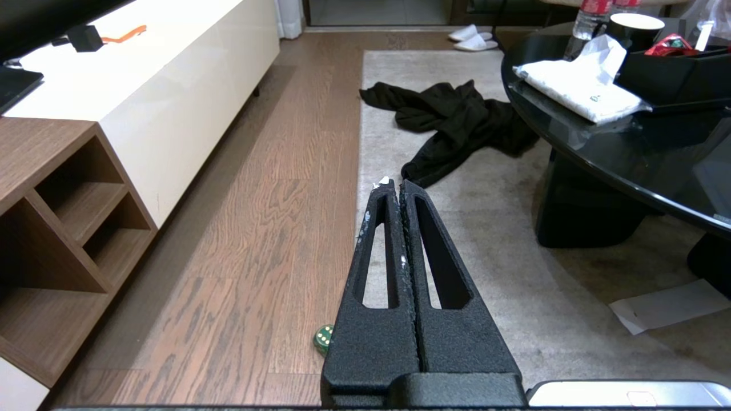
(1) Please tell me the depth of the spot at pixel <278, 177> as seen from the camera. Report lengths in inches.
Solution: I'd estimate 47.9 inches.
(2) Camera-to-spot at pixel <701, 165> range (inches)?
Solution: About 20.9 inches from the camera.
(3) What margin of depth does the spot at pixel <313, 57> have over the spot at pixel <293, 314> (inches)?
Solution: I'd say 44.3 inches.
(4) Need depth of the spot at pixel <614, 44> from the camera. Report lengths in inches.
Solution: It's 24.6 inches away.
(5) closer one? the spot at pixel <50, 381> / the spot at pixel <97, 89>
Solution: Going with the spot at pixel <50, 381>.
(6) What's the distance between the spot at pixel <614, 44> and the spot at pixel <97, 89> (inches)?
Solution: ~38.0 inches
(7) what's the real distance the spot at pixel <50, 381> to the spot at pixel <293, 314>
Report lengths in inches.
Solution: I'd say 16.9 inches.
